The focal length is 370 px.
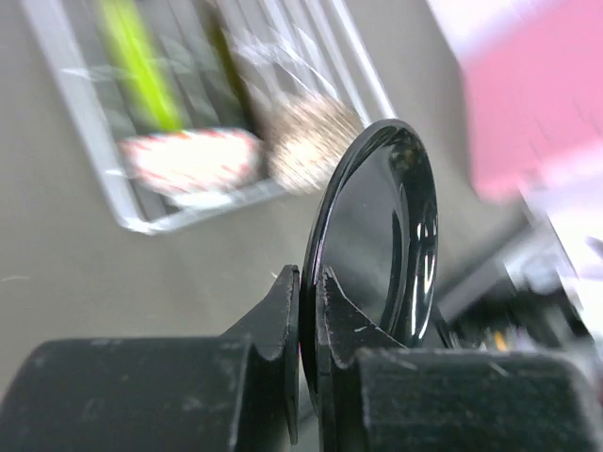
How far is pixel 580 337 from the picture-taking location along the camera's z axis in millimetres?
453

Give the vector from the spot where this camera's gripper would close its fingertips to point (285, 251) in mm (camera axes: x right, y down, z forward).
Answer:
(-26, 12, 301)

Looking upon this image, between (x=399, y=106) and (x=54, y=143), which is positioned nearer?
(x=54, y=143)

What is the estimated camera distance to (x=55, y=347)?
1.37 inches

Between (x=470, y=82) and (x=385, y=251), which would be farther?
(x=470, y=82)

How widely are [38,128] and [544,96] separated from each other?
682 mm

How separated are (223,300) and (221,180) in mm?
145

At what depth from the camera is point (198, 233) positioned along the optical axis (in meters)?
0.404

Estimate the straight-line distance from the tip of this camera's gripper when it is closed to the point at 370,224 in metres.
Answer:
0.057

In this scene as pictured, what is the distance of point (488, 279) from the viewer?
59.5 centimetres

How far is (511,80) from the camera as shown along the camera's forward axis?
0.630 metres

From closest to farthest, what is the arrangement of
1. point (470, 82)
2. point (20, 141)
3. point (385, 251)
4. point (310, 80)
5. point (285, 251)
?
point (385, 251) → point (20, 141) → point (285, 251) → point (310, 80) → point (470, 82)

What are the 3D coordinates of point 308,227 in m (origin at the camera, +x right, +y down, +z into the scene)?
(0.003, 0.001, 0.473)

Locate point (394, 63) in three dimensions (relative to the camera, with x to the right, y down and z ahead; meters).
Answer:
(0.152, -0.282, 0.632)

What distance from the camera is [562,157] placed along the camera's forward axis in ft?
1.756

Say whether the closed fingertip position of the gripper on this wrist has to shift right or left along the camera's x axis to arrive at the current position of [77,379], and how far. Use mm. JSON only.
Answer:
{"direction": "left", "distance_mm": 21}

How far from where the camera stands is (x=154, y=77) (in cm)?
32.6

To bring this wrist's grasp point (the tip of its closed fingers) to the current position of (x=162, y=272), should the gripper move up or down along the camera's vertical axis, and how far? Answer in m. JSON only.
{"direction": "down", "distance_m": 0.028}

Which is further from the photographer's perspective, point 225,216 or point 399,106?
point 399,106

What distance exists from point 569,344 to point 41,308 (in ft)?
1.915

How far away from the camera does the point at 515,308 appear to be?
0.505 metres

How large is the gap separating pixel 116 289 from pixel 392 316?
0.889 feet

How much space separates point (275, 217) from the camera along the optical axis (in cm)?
45.4

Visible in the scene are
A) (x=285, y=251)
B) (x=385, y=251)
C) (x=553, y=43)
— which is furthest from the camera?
(x=553, y=43)

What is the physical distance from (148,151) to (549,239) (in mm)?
766

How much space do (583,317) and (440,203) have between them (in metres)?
0.249

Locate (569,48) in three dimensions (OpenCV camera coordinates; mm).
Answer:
(399, -270, 552)
